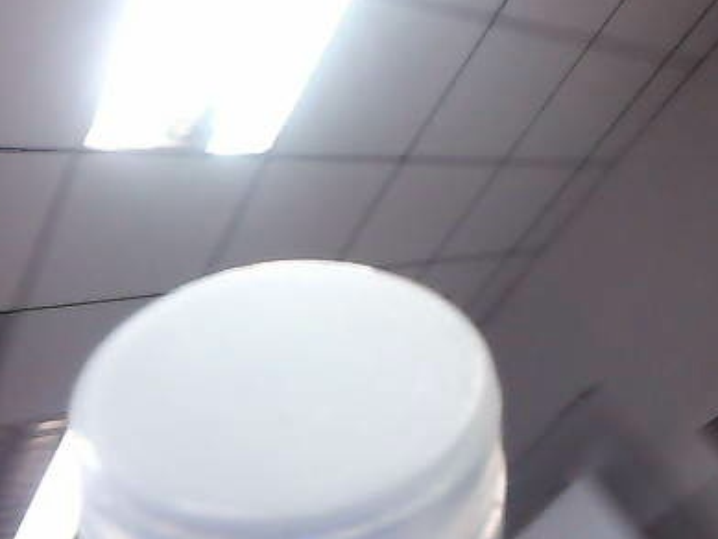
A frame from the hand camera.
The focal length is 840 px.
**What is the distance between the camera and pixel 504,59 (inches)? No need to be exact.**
106 in, roughly.

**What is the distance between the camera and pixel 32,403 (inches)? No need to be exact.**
106 in, roughly.

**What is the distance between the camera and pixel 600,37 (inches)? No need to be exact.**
114 in, roughly.

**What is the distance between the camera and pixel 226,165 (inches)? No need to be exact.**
93 in, roughly.

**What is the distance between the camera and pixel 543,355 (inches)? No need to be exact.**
148 in, roughly.

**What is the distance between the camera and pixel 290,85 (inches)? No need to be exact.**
90 in, roughly.

